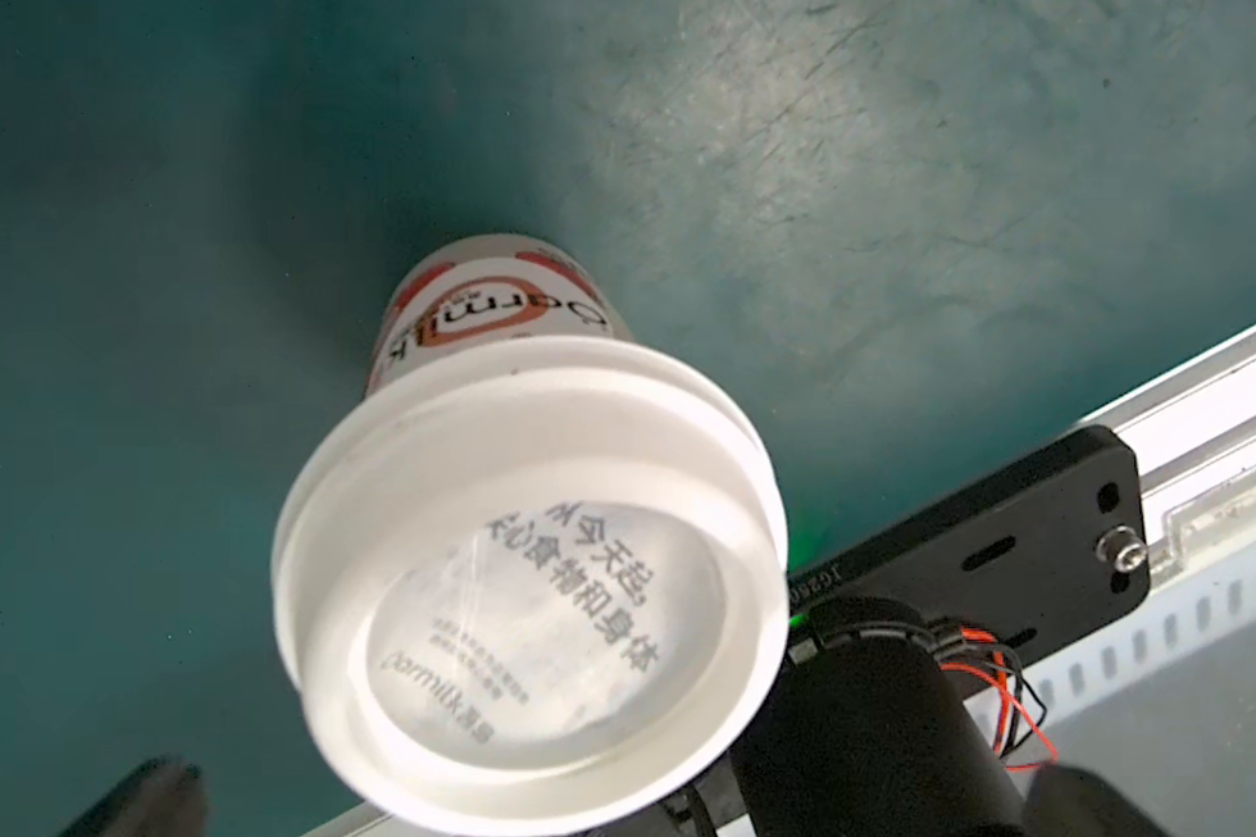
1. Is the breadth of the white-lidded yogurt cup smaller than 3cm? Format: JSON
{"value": false}
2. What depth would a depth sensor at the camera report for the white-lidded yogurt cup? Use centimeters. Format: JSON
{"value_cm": 9.7}
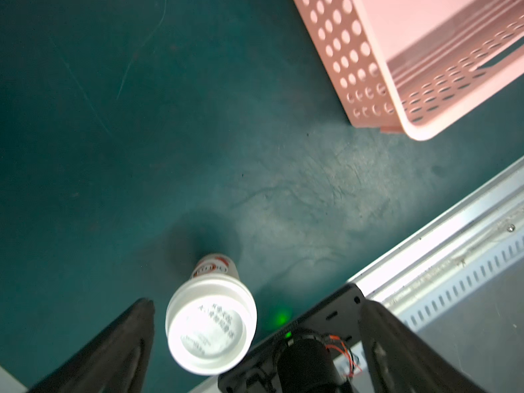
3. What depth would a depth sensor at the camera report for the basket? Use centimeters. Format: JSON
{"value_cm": 22.8}
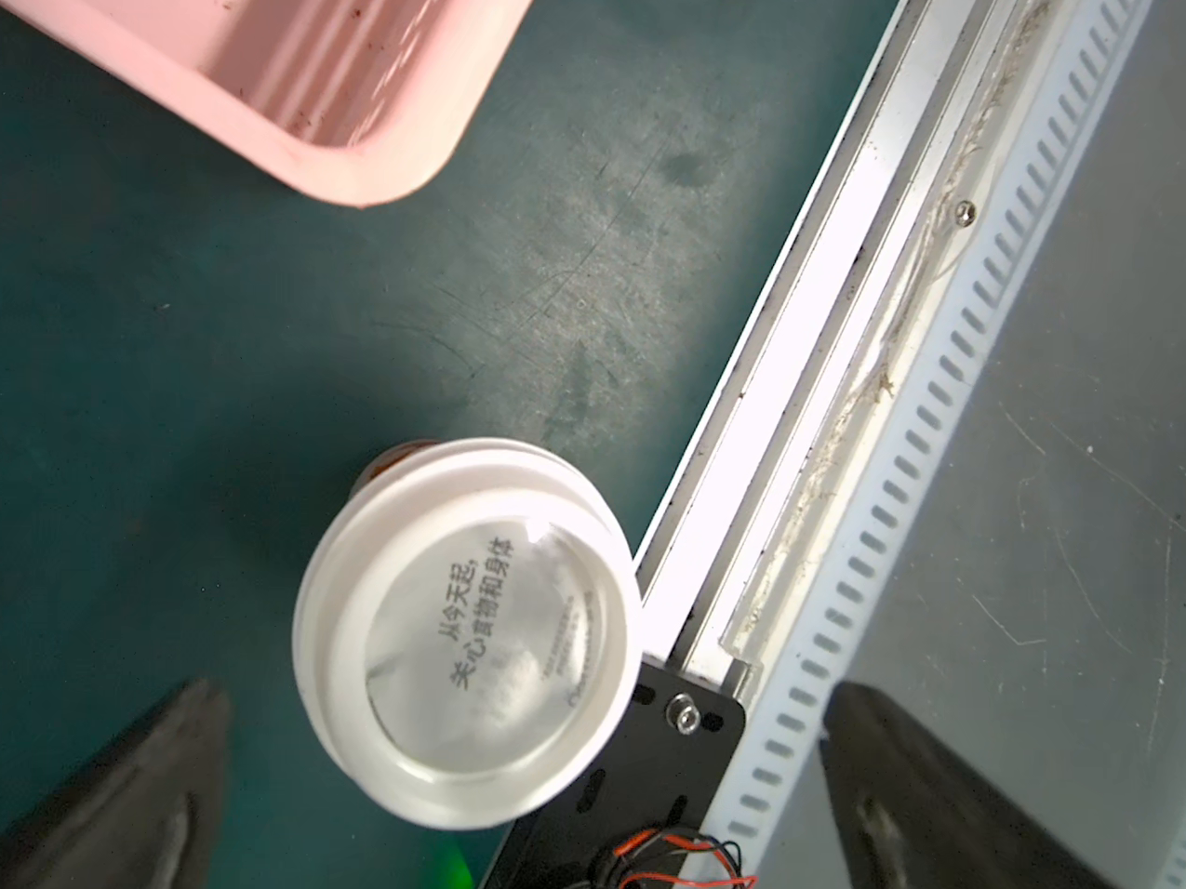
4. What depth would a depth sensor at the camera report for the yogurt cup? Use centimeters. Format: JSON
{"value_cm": 12.2}
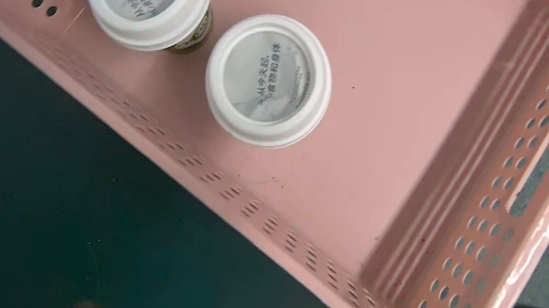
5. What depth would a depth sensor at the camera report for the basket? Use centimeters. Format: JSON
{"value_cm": 31.1}
